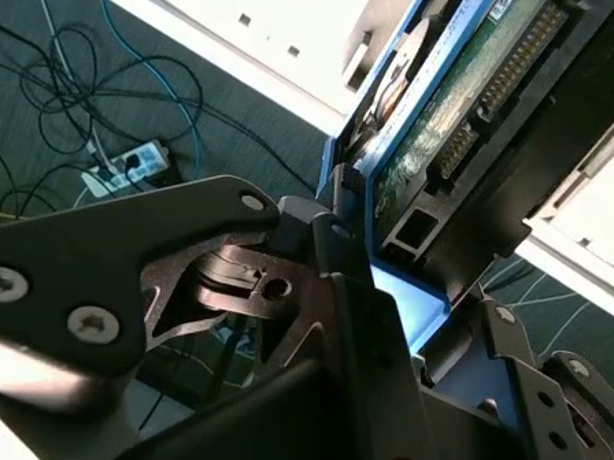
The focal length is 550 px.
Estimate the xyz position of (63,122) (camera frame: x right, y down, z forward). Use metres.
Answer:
(-0.591, -0.261, 1.370)

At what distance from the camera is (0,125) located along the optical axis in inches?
55.05

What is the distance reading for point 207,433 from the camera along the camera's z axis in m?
0.066

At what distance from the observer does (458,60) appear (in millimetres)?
136

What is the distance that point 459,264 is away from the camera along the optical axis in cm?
13.0

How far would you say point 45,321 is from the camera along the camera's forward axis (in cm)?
6.8

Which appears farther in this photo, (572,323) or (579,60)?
(572,323)

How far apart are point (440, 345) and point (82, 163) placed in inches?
56.30

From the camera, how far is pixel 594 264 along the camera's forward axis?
0.441 meters

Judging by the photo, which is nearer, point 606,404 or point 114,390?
point 114,390

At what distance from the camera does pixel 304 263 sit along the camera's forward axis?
11.4 centimetres

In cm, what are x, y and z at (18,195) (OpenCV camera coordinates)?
(-76.4, -9.1, 148.7)

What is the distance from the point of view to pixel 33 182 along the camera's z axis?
57.57 inches

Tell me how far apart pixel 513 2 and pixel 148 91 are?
4.212 ft

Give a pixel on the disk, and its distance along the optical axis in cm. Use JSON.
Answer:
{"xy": [472, 77], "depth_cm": 12.2}

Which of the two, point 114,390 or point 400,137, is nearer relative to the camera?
point 114,390

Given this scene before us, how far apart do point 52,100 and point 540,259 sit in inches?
49.36

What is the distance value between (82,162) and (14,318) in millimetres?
1458
